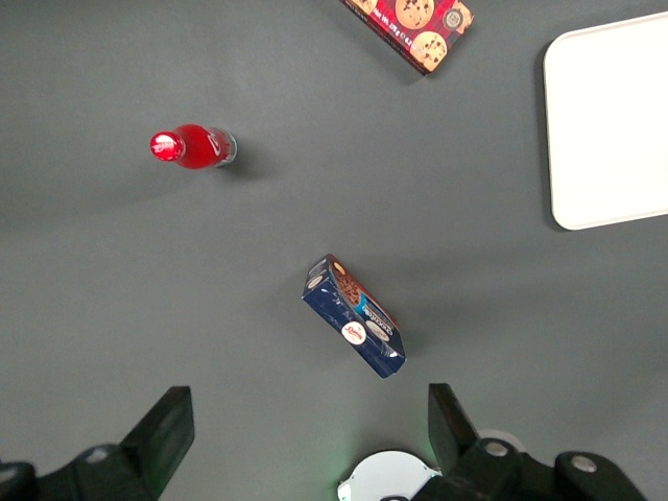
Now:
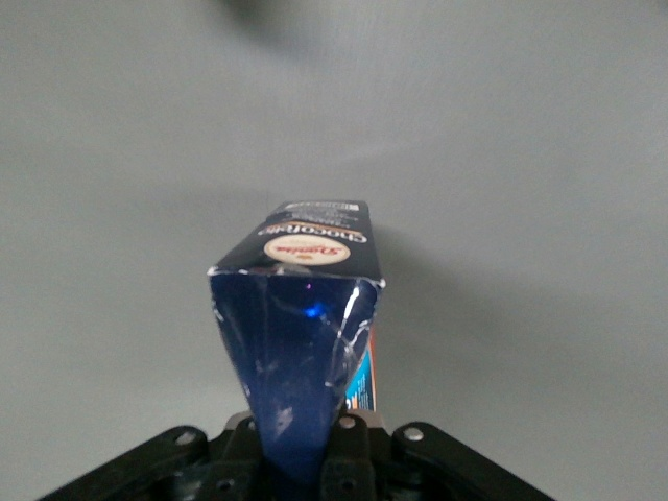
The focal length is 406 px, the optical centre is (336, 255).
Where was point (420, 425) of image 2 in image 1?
on the gripper
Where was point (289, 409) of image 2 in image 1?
on the gripper
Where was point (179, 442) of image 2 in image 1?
on the gripper
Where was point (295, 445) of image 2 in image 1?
on the gripper
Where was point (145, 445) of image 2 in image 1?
on the gripper
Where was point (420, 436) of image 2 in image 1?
on the gripper
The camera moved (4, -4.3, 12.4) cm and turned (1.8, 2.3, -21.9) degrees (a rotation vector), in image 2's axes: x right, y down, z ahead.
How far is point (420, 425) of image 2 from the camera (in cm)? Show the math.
Match in image 1: it moves with the camera, so can't triangulate
Estimated depth ≈ 11.1 cm
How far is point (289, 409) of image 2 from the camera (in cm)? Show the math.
Match in image 1: it moves with the camera, so can't triangulate
Estimated depth ≈ 11.3 cm
